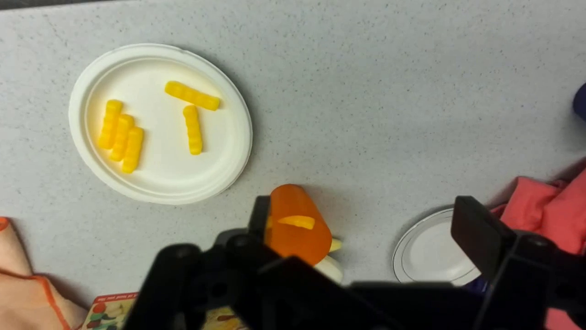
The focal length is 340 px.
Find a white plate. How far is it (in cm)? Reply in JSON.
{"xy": [177, 178], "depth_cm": 38.0}
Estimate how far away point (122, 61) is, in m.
0.311
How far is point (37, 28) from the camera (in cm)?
30.4
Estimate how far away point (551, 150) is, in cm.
42.5
